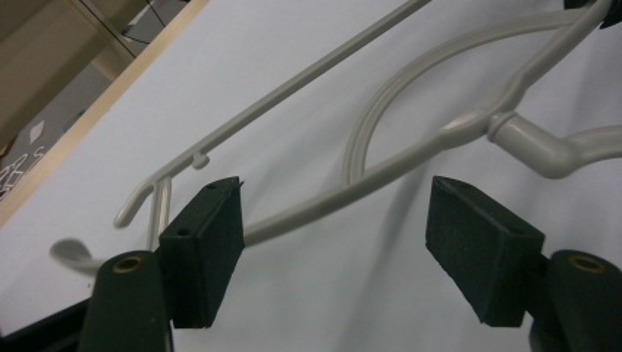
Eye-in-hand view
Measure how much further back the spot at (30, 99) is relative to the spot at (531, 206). It's 1054 millimeters deeper.
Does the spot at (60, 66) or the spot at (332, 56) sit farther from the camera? The spot at (60, 66).
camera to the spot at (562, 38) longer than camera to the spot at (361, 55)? no
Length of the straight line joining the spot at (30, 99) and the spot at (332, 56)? Estimated: 1465 millimeters.
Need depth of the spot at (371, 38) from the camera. Close to 245 millimeters.
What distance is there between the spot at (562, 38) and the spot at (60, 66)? Just about 1602 millimeters.
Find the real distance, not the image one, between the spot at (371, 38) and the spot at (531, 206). Close to 164 millimeters.
